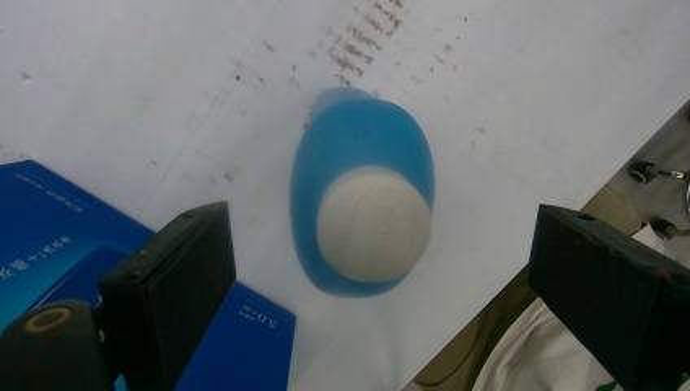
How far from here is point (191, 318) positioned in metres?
0.077

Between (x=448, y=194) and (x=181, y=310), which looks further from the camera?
(x=448, y=194)

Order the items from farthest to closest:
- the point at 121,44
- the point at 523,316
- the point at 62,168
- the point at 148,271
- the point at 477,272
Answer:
1. the point at 523,316
2. the point at 477,272
3. the point at 62,168
4. the point at 121,44
5. the point at 148,271

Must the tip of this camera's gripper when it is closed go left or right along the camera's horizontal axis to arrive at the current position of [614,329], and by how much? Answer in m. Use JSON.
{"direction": "right", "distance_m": 0.043}

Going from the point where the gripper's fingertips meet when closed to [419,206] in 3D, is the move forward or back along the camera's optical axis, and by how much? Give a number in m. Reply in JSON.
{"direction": "back", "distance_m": 0.019}

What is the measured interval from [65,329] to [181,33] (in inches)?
9.73

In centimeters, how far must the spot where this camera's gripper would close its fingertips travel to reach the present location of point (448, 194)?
20.2

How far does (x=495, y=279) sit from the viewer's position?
0.326 metres

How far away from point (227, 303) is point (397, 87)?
21.4cm

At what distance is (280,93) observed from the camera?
0.266 meters

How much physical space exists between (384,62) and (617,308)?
0.232m

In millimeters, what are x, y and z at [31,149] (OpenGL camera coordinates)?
(-237, 36, -266)

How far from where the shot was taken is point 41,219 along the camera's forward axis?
22.7cm

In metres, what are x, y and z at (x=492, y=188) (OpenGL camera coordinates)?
(0.127, 0.007, -0.300)

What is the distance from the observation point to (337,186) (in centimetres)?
9.9

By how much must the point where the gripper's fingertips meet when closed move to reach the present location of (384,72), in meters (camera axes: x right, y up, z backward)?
(0.020, 0.100, -0.154)

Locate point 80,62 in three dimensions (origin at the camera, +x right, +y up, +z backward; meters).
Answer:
(-0.189, 0.096, -0.251)

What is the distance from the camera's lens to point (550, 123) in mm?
286

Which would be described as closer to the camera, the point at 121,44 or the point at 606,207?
the point at 121,44

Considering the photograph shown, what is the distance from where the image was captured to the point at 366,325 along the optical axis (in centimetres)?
33.1

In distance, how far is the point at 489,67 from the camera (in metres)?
0.270

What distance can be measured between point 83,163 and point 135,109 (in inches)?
2.41

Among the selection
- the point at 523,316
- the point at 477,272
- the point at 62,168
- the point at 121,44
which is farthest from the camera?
the point at 523,316

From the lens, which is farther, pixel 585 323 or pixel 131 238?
pixel 131 238

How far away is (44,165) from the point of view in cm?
27.0

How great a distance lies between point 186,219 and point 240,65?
0.660ft

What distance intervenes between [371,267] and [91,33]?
0.272 meters
